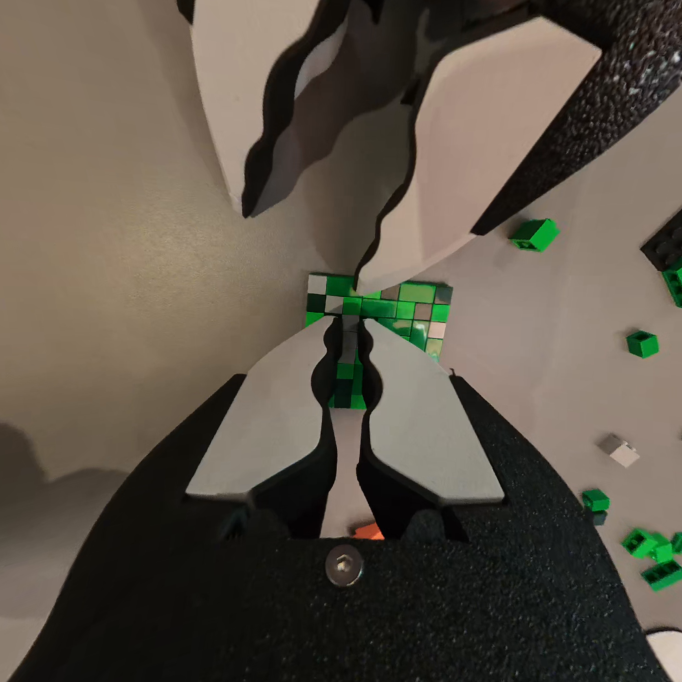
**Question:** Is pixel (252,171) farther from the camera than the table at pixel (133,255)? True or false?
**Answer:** false

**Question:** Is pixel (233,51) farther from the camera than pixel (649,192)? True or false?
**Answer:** false

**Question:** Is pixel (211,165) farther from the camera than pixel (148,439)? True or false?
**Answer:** false

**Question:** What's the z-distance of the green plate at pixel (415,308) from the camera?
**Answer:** 142mm

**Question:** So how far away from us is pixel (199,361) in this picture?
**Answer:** 153mm

